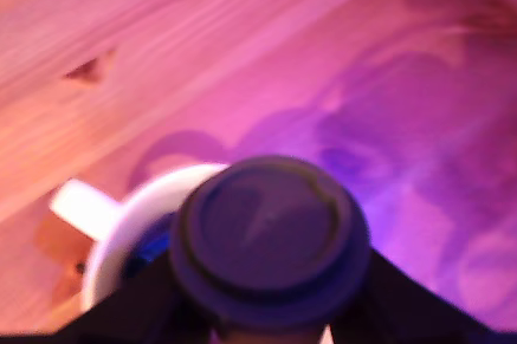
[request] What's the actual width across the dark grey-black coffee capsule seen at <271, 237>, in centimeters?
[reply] Best guess: 3.1 centimeters.
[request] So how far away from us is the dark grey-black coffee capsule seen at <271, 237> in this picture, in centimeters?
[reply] Maybe 8.7 centimeters.
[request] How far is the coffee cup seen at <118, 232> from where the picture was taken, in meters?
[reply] The camera is 0.173 meters from the coffee cup seen at <118, 232>.
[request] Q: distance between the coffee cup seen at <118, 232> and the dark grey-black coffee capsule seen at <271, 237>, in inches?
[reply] The distance is about 3.9 inches.
